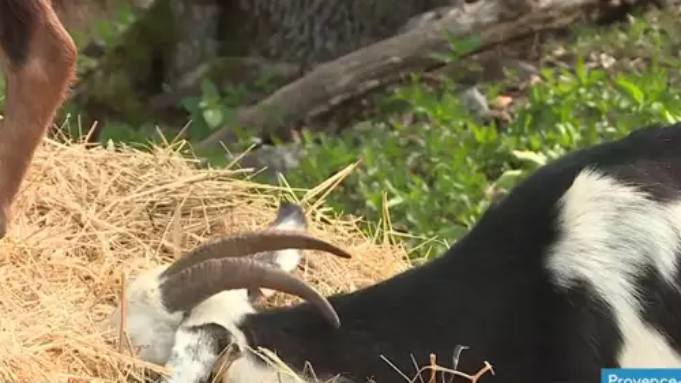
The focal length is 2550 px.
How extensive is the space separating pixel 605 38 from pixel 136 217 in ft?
16.3

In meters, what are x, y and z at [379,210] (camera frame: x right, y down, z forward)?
(0.15, 0.07, 9.97)

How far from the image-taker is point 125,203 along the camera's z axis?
815 centimetres

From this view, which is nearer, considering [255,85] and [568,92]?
[568,92]

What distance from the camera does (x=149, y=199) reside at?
8216 mm

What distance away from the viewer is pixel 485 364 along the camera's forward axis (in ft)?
19.5

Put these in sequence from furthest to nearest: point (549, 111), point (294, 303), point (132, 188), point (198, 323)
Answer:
point (549, 111) > point (132, 188) > point (294, 303) > point (198, 323)

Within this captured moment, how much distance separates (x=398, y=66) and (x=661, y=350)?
21.9 ft

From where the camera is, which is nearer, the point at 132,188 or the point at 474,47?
the point at 132,188

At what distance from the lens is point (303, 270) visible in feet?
25.1

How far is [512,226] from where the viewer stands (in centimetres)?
626

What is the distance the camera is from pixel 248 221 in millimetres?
8221

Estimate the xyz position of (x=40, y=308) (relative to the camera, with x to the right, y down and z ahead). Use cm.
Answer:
(-78, 30, 664)

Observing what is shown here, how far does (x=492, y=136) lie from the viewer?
10.8 m

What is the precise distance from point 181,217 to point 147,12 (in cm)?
657

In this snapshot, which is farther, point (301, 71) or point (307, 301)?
point (301, 71)

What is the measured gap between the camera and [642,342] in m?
5.92

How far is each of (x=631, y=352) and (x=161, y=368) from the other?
42.6 inches

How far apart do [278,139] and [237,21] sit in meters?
2.20

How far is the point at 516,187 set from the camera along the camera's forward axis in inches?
257

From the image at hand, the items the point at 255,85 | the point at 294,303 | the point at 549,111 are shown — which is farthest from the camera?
the point at 255,85

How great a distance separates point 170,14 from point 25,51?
7.17 m

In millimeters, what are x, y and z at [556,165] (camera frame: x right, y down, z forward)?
(555, -67, 6562)
